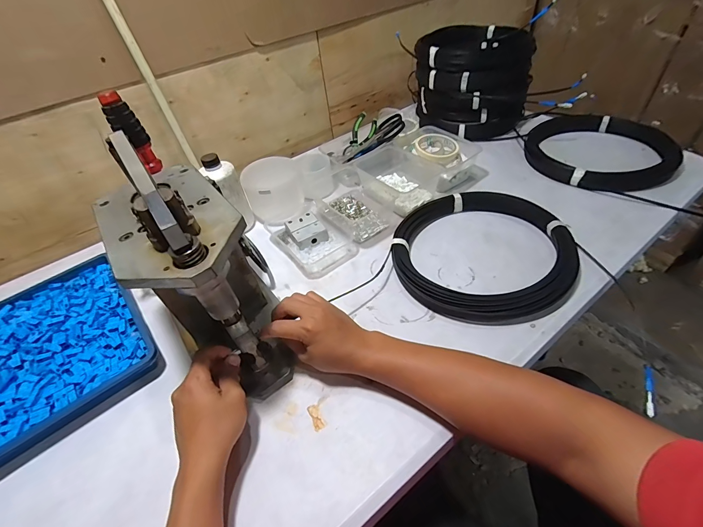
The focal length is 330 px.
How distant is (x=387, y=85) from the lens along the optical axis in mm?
1130

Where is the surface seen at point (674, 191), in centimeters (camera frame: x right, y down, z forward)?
(71.6, -16.0, 72.4)

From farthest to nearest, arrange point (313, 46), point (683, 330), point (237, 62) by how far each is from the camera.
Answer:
point (683, 330) > point (313, 46) > point (237, 62)

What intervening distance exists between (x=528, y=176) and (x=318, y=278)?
50.8 cm

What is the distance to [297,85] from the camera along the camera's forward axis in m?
0.930

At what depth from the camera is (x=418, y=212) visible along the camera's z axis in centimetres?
63.1

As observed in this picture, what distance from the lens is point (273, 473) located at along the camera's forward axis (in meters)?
0.371

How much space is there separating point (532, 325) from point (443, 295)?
127 mm

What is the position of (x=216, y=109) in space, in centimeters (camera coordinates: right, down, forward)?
(-34.6, -39.5, 83.5)

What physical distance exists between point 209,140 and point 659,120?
1509 millimetres

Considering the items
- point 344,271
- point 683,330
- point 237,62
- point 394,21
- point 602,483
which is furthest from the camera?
point 683,330

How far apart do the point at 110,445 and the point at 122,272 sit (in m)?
0.266

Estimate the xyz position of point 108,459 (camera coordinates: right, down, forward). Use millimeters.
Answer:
(-306, 247, 411)

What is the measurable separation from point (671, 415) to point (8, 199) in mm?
1810

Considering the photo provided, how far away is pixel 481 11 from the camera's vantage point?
3.752 ft

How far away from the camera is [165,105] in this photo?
69.4 centimetres

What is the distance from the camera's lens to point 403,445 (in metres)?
0.374

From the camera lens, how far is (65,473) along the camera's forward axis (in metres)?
0.403

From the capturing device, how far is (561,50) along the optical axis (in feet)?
4.185

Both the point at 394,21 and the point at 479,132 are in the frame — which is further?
the point at 394,21

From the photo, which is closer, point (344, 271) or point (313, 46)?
point (344, 271)

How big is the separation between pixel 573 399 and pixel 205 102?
92.6cm

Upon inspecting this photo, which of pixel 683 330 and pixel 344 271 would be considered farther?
pixel 683 330
